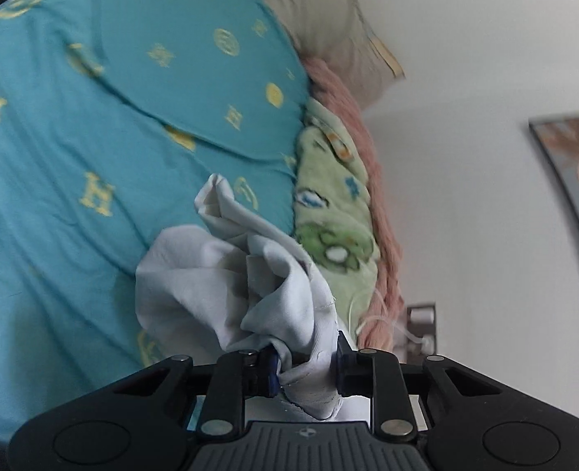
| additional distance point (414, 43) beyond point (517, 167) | 177 millimeters. |
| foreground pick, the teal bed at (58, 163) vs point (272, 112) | The teal bed at (58, 163). |
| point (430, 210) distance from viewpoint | 968 millimeters. |
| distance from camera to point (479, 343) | 661 millimeters. |
